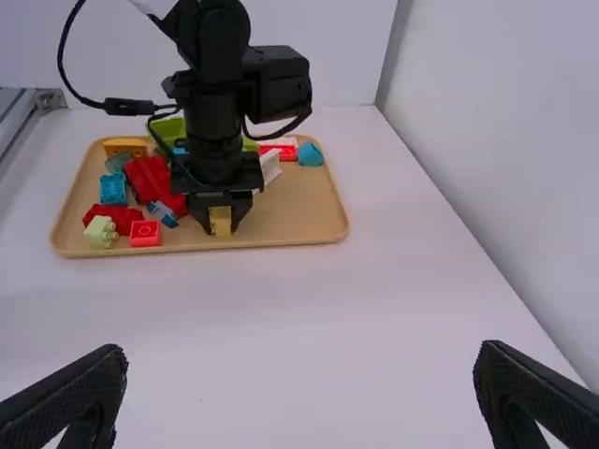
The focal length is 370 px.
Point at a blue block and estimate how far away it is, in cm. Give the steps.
Location: (113, 186)
Opposite edges: (100, 189), (125, 189)
Span in the image = 125 − 100 = 25 px
Physical span ≈ 3.4 cm
Depth = focal length × physical span / span in the image = 370 × 3.4 / 25 = 50.3 cm
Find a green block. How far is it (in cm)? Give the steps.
Location: (100, 236)
Opposite edges: (94, 246), (111, 218)
Span in the image = √((111 − 94)² + (246 − 218)²) = 33 px
Physical span ≈ 3.8 cm
Depth = focal length × physical span / span in the image = 370 × 3.8 / 33 = 42.6 cm
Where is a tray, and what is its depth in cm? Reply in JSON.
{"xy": [298, 210], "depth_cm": 53.3}
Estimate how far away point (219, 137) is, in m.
0.365
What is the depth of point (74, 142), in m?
0.610
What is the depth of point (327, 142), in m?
0.685
